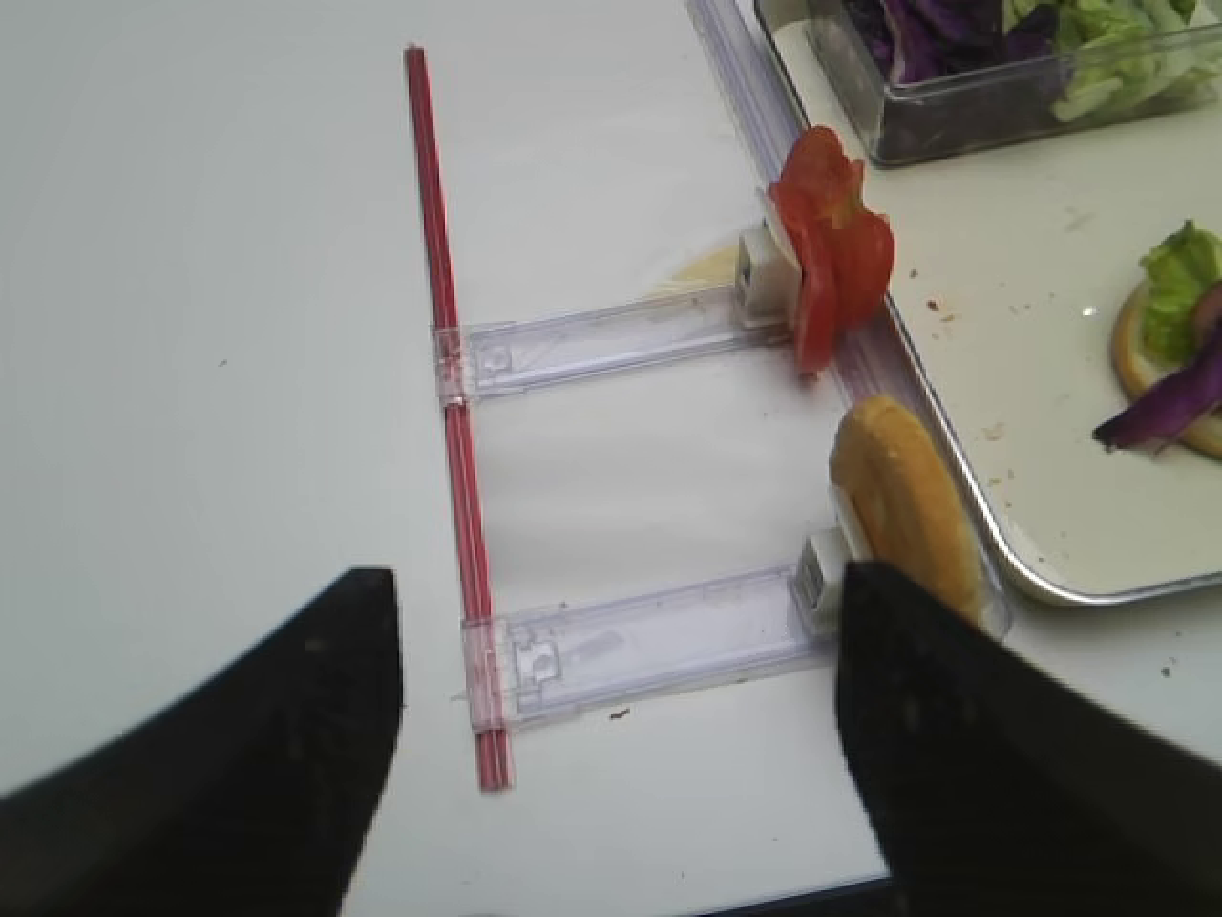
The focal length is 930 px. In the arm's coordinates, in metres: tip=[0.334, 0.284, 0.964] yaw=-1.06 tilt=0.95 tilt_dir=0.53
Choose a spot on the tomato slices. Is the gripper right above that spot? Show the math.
Tomato slices: at (831, 258)
Spot straight below the gripper: (630, 867)
Gap right in the picture ≈ 0.084 m
Gap up in the picture ≈ 0.211 m
Picture right, in the arm's axes = (cos(yaw), sin(yaw)) = (cos(-1.06), sin(-1.06)) = (0.489, -0.872)
Picture up, in the arm's axes = (-sin(yaw), cos(yaw)) = (0.872, 0.489)
Move = gap right × picture right + gap up × picture up = 0.084 × (0.489, -0.872) + 0.211 × (0.872, 0.489) = (0.225, 0.030) m
New position = tip + move = (0.334, 0.284) + (0.225, 0.030) = (0.559, 0.314) m
Length of the move = √(0.225² + 0.030²) = 0.227 m
Lined up (within 0.02 m)? 0.227 ≥ 0.02, so no
